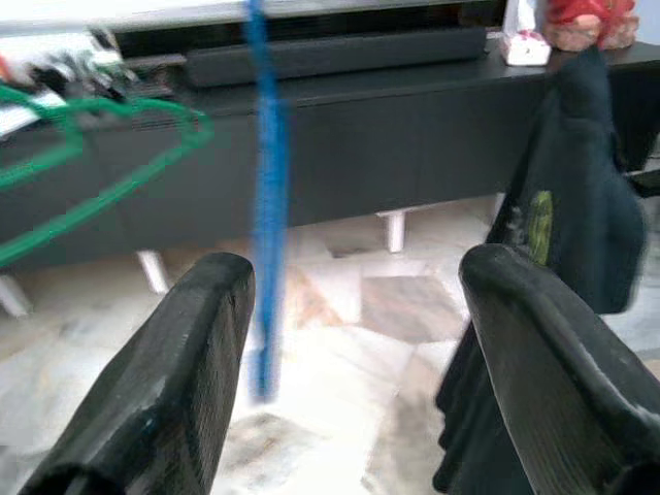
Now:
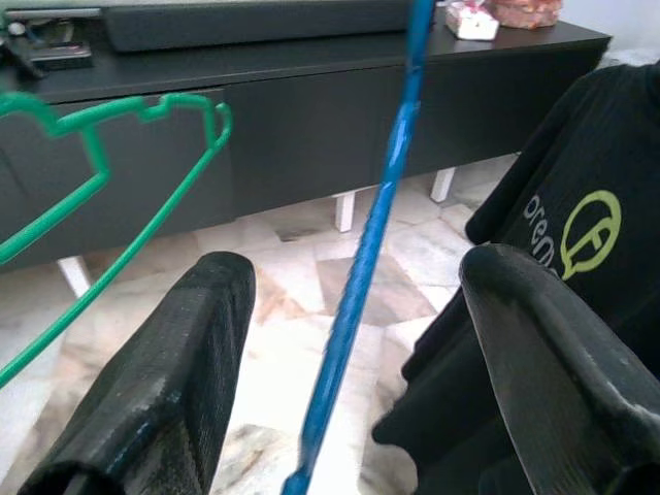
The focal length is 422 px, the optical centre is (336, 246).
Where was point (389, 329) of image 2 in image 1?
[420, 347]
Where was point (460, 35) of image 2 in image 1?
[510, 62]
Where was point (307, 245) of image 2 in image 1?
[356, 262]
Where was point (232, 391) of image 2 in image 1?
on the gripper
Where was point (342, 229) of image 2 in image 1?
[393, 249]
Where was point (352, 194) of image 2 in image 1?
[400, 214]
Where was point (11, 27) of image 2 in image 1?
[127, 73]
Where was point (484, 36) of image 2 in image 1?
[535, 61]
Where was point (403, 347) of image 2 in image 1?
[431, 366]
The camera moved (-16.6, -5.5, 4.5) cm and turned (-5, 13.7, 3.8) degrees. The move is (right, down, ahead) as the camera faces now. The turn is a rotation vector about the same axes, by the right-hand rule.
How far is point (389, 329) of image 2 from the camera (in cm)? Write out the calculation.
Same point in image 1: (420, 347)
Lens distortion: small
Without the rotation = (420, 347) rotated by (5, -13.7, -3.8) degrees = (323, 305)
Disparity in x = 323 − 389 = -66 px
Pixels from centre = 323 − 336 = -13 px
Depth = (focal length × move right − pixels from centre × move ahead) ÷ disparity = (422 × (-16.6) − (-13) × 4.5) ÷ (-66) = (-7005.2 − (-58.5)) ÷ (-66) = -6946.7 ÷ (-66) = 105.3 cm
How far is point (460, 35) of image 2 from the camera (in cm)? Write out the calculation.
Same point in image 1: (510, 62)
Lens distortion: small
Without the rotation = (510, 62) rotated by (5, -13.7, -3.8) degrees = (392, 22)
Disparity in x = 392 − 460 = -68 px
Pixels from centre = 392 − 336 = 56 px
Depth = (focal length × move right − pixels from centre × move ahead) ÷ disparity = (422 × (-16.6) − 56 × 4.5) ÷ (-68) = (-7005.2 − 252) ÷ (-68) = -7257.2 ÷ (-68) = 106.7 cm
